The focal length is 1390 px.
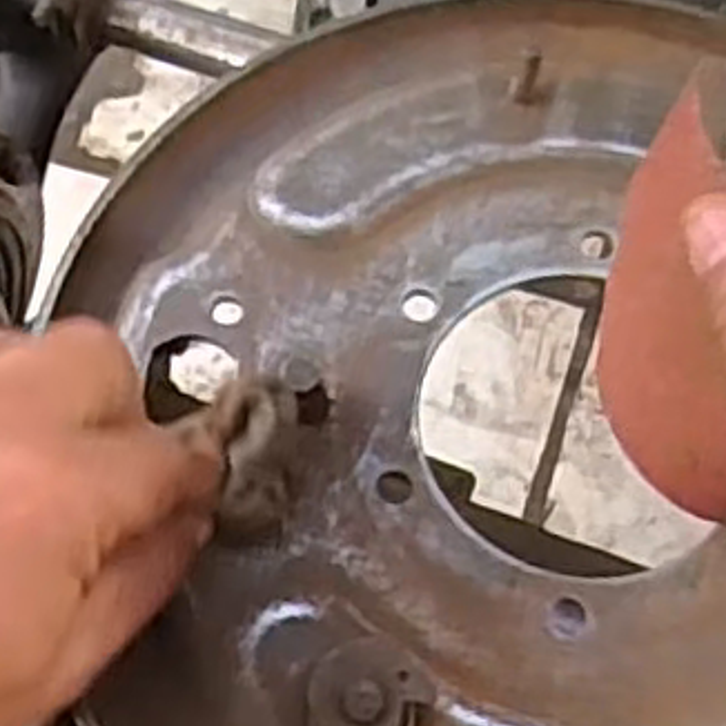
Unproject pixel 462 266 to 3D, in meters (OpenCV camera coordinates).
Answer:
(0.029, -0.028, 0.407)

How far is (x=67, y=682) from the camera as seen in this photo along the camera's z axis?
31.0cm

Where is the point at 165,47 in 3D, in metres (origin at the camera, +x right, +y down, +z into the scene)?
(-0.068, -0.110, 0.487)

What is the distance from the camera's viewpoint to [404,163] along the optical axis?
0.420 metres

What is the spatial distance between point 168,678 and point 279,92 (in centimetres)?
18.7

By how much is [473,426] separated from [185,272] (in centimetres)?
40.9

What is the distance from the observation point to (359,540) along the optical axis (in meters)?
0.371

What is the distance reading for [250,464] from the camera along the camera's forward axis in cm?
36.0

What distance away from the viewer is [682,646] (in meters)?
0.358

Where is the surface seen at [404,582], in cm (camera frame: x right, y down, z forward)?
(1.1, 5.8, 36.6)

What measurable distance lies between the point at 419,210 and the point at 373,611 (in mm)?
123

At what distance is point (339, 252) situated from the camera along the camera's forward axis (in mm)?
408

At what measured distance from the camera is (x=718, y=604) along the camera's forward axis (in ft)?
1.193

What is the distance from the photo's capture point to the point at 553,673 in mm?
357

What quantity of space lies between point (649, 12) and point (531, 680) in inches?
8.95

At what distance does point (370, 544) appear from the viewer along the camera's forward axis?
0.370 metres

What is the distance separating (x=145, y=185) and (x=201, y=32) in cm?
8.6

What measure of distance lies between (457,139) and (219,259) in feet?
0.270

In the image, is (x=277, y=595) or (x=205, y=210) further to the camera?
(x=205, y=210)
